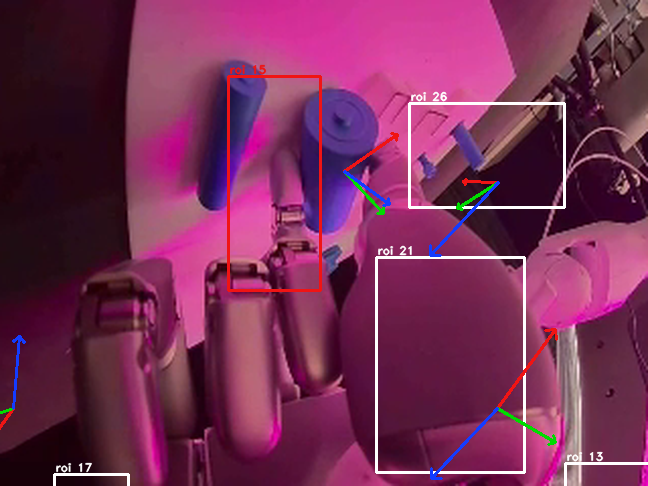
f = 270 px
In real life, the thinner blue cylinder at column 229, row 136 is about 4.9 centimeters long.
